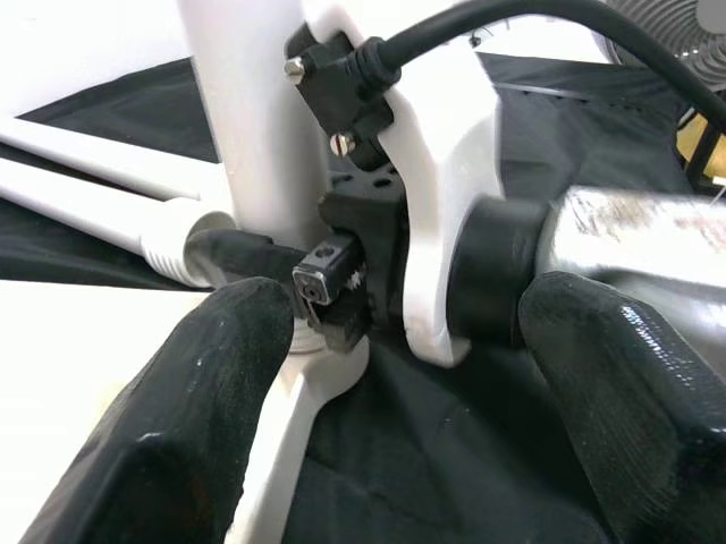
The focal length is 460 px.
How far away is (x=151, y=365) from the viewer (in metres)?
0.065

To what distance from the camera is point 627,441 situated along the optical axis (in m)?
0.065

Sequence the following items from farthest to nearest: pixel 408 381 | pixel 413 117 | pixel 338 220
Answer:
pixel 408 381 > pixel 338 220 > pixel 413 117

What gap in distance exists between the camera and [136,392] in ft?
0.197

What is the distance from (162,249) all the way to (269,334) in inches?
6.71

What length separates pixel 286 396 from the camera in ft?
0.574

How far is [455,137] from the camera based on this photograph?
0.370 ft

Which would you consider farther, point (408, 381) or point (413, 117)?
point (408, 381)

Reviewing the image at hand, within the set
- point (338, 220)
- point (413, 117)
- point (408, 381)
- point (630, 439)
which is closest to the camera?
point (630, 439)

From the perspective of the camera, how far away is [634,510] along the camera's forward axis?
6.4 cm

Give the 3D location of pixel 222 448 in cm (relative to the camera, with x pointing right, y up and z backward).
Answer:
(-2.1, -2.5, -6.5)

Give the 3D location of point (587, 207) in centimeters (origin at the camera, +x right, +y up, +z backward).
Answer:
(5.7, 1.6, -11.9)

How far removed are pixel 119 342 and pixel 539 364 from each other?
7.48 inches

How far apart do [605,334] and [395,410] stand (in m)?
0.142

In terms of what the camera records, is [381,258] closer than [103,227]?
Yes

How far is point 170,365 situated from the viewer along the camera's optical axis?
2.50 inches

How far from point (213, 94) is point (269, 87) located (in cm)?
1.9

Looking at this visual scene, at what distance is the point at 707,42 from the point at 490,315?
1.441 feet

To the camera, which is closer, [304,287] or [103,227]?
[304,287]

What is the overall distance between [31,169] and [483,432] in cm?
34.4

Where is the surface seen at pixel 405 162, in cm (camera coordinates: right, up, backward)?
(0.9, 2.6, -11.0)

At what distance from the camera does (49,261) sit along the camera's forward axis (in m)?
0.262

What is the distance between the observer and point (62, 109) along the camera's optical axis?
47.9cm
